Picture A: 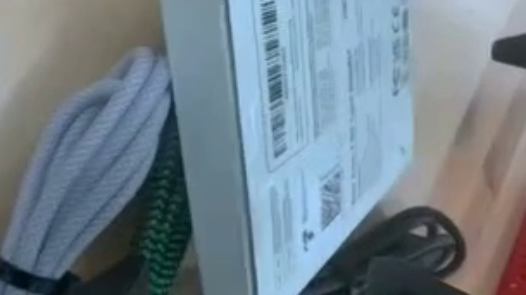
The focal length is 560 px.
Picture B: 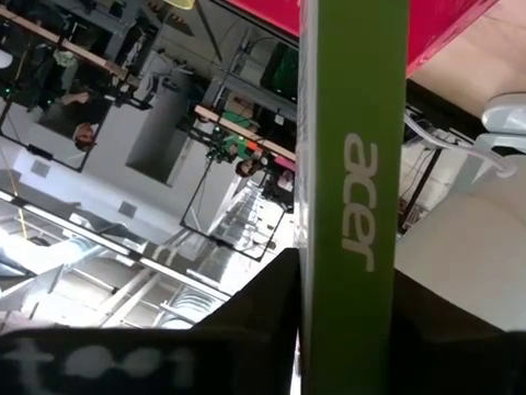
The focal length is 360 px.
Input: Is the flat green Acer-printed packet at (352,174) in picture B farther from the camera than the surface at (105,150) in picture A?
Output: No
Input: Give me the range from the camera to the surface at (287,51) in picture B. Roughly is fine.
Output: Around 256cm
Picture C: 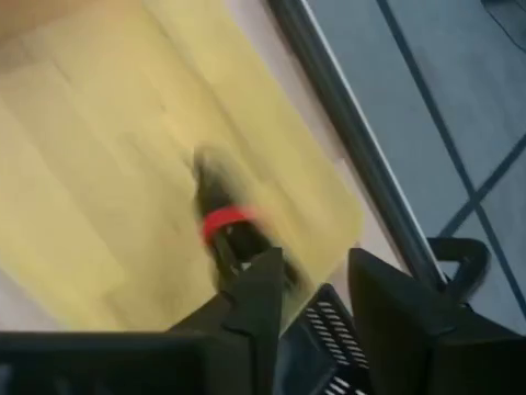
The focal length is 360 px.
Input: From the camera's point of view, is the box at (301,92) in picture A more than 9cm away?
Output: Yes
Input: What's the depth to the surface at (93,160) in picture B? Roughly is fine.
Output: Around 384cm
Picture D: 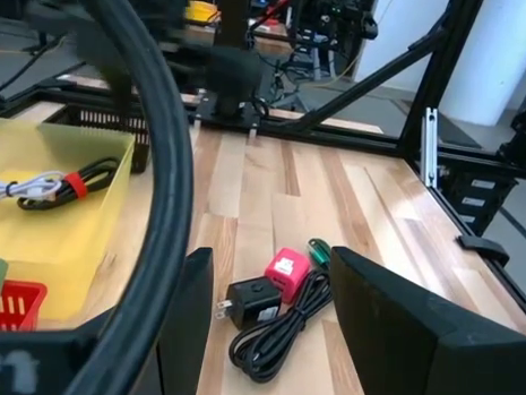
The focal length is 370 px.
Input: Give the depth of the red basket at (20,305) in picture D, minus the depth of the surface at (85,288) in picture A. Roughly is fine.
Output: 16cm
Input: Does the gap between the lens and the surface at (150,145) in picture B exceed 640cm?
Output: No
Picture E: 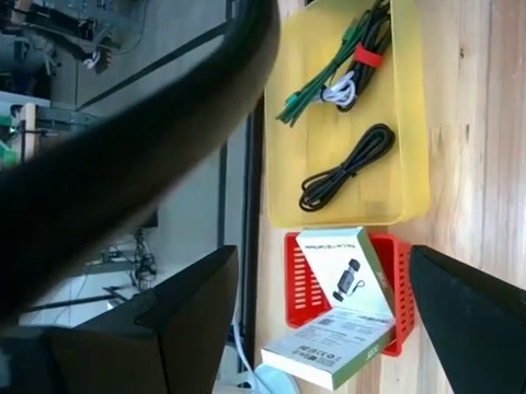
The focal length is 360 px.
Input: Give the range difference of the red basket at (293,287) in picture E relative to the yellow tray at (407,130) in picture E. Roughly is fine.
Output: Around 11cm
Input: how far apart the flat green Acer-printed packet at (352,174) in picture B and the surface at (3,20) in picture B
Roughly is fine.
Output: Around 386cm
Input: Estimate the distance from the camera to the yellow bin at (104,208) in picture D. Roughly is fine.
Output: Around 33cm
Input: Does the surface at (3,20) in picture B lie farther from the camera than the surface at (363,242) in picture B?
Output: Yes
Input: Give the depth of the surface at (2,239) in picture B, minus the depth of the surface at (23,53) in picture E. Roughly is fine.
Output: -156cm
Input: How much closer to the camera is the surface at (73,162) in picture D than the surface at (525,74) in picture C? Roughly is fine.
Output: 178cm
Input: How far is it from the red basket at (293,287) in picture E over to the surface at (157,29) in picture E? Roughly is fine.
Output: Around 306cm
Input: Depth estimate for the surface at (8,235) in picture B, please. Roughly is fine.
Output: Around 329cm
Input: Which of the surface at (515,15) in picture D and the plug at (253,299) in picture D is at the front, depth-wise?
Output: The plug at (253,299) in picture D
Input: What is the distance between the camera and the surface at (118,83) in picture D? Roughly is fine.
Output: Around 33cm
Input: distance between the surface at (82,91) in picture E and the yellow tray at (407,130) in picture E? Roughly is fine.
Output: Around 494cm
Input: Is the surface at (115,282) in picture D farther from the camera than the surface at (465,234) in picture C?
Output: No
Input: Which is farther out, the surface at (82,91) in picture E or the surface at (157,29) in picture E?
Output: The surface at (82,91) in picture E
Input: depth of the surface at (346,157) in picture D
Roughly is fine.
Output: Around 71cm
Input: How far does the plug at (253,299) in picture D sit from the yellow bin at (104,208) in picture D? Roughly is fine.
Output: Around 16cm
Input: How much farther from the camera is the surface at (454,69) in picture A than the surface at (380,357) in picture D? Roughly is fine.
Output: 19cm
